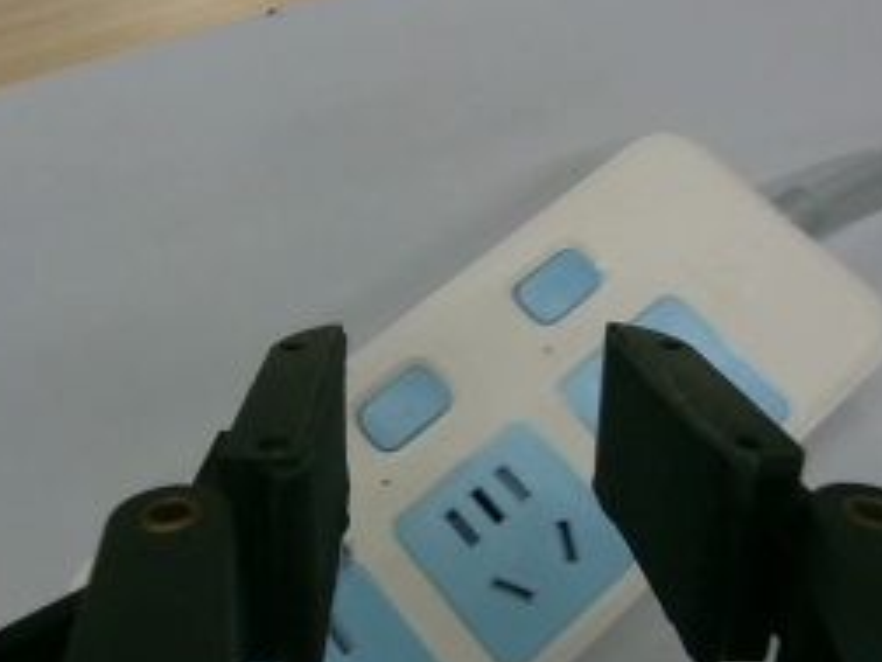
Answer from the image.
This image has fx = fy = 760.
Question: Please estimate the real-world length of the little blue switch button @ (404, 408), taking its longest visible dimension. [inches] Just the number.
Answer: 0.7

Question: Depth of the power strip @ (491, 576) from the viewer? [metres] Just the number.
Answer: 0.138

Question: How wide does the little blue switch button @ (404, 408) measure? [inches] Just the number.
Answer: 0.4

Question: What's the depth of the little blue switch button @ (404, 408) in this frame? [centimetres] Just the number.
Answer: 15.1

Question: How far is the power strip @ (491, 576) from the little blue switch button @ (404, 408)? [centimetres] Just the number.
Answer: 3.6

